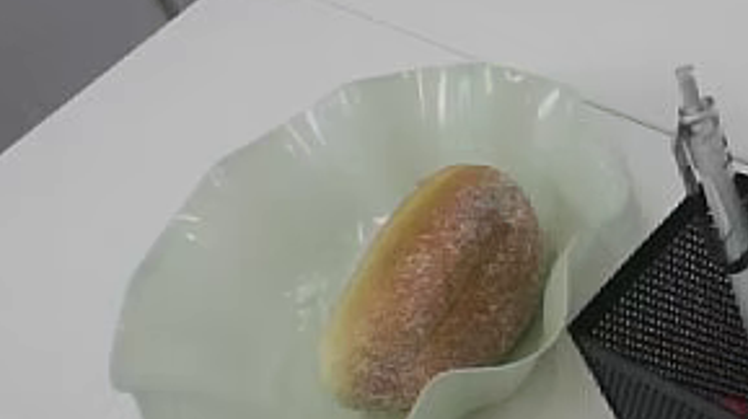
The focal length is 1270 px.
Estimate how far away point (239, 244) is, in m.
0.569
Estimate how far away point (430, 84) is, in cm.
57.2
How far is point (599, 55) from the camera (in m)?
0.631
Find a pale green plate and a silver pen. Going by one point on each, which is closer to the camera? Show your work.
Pale green plate: at (234, 293), depth ~ 56.2 cm
Silver pen: at (700, 146), depth ~ 36.2 cm
Depths: 36.2 < 56.2
Closer: silver pen
